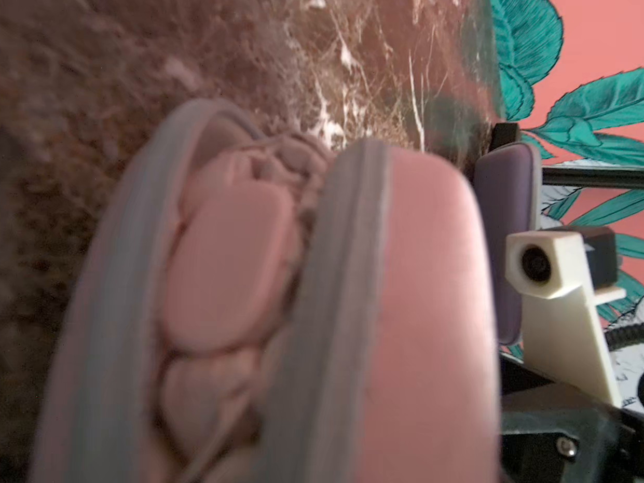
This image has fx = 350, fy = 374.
Estimate depth: the surface at 28,413. Answer: ~6.0 centimeters
What's the depth of the surface at 242,65 in this frame? Answer: ~8.9 centimeters
What's farther from the viewpoint: the surface at 530,429 or the surface at 423,149? Answer: The surface at 423,149
Depth comparison between the surface at 580,398 and the surface at 547,5: which is farther? Answer: The surface at 547,5
Give the depth of the surface at 421,74 relative to the camera. Answer: ~20.2 centimeters
So how far is the surface at 421,74 from the surface at 242,65? Answer: ~14.6 centimeters
